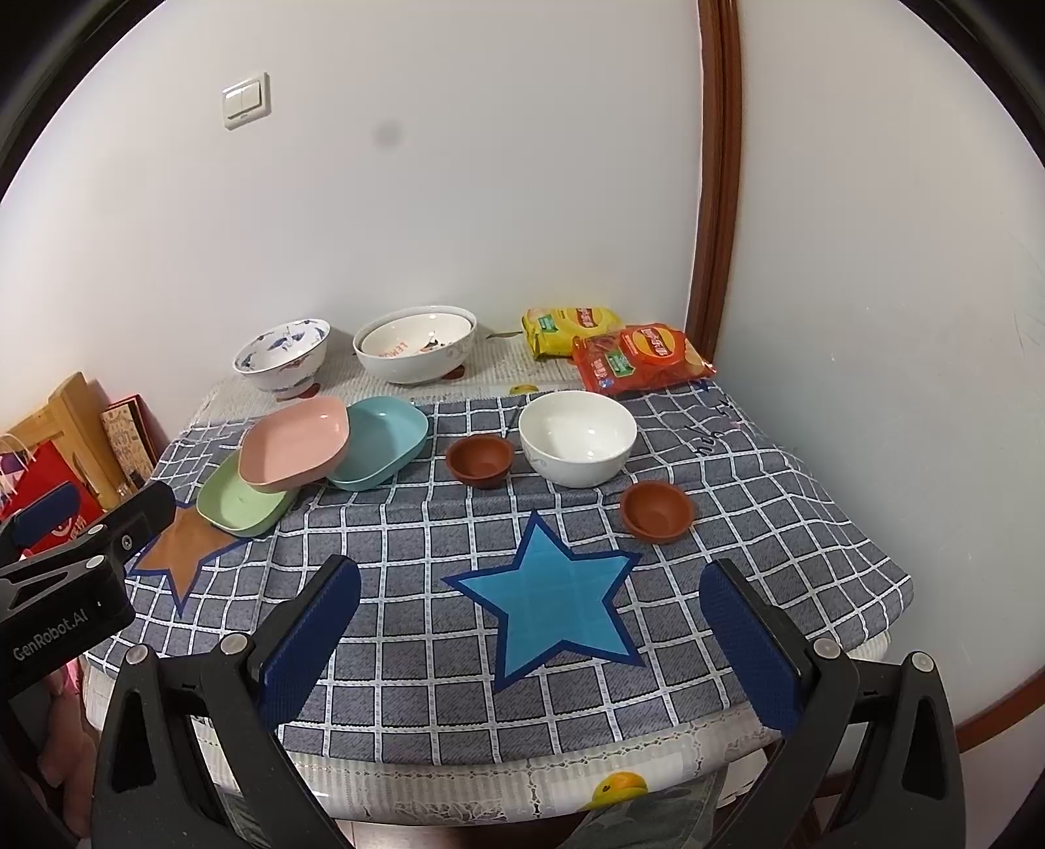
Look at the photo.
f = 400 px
Locate the blue star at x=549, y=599 in 3D relative to the camera. Output x, y, z in centimetres, where the axes are x forward, y right, z down.
32.2, 1.6, 13.0
